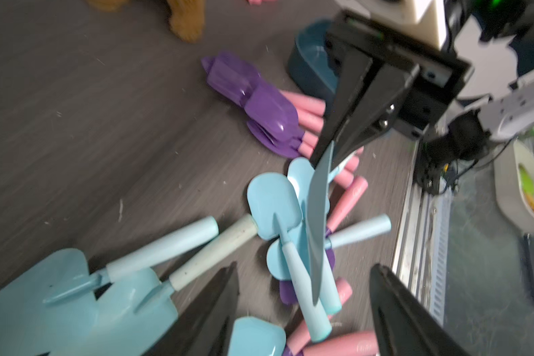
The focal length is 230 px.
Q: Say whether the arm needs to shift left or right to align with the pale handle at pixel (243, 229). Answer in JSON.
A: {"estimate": "left"}
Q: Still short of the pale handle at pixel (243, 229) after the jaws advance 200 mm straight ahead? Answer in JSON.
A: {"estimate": false}
